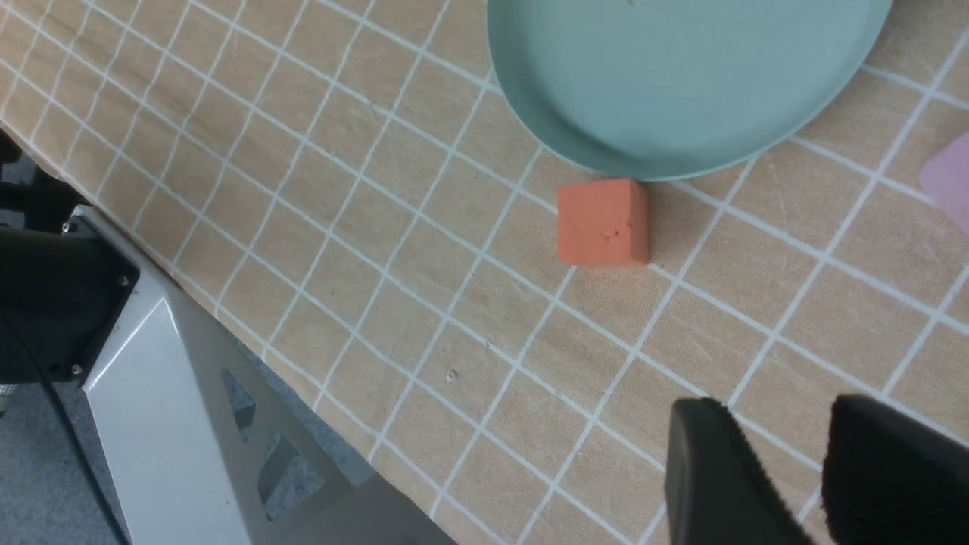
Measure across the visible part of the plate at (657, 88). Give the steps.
Real size ~ 15.6 cm
Edges: (502, 90), (841, 90)
Size in the image = 841 - 502 = 339 px
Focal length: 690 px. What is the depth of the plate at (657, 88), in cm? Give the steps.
Distance from the camera = focal length * real size / size in the image = 690 * 15.6 / 339 = 31.8 cm
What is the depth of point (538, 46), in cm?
36.2
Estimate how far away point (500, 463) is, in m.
0.356
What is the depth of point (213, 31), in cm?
46.7
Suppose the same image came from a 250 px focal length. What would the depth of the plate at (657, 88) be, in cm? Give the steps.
Distance from the camera = focal length * real size / size in the image = 250 * 15.6 / 339 = 11.5 cm
